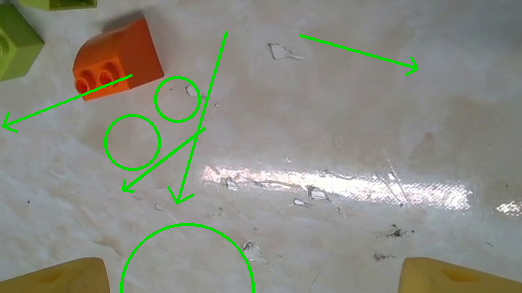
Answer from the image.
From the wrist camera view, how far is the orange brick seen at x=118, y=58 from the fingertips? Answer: 5.0 inches
